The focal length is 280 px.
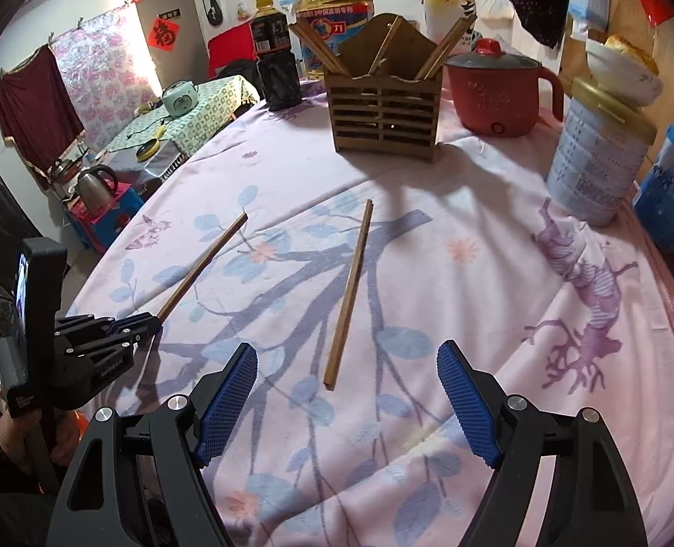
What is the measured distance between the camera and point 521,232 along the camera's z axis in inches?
10.35

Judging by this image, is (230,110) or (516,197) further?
(230,110)

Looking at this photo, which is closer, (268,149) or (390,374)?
(390,374)

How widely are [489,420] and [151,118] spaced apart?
230.8 cm

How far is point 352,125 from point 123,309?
0.376 m

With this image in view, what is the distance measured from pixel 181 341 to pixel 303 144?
33.6 centimetres

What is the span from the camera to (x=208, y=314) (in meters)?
0.248

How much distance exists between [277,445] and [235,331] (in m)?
0.105

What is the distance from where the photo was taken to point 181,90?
121.6 cm

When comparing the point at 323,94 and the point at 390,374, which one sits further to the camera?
the point at 323,94

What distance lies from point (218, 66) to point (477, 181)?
2893mm

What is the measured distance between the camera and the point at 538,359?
0.598 feet

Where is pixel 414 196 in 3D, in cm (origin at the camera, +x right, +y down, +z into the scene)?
(9.0, -8.9, 30.9)

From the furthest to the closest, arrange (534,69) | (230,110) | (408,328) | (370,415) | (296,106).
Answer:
1. (230,110)
2. (296,106)
3. (534,69)
4. (408,328)
5. (370,415)

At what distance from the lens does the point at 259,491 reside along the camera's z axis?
14.8 centimetres

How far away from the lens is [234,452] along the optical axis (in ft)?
0.557

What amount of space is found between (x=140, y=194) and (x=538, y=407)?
1.712 m

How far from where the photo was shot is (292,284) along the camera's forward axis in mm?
258

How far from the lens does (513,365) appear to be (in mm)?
186

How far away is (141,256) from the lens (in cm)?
30.8

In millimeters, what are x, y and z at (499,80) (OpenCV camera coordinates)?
(229, -276, 280)

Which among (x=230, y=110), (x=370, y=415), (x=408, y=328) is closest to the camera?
(x=370, y=415)

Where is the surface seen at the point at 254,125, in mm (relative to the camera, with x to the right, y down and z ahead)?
(-166, -291, 484)
